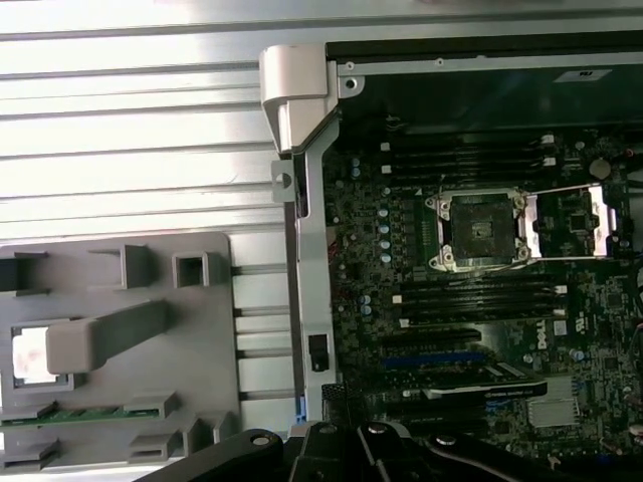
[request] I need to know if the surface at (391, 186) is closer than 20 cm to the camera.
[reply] No.
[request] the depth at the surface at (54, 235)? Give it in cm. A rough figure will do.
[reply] 38 cm.
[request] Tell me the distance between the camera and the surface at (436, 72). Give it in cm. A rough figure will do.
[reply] 22 cm.
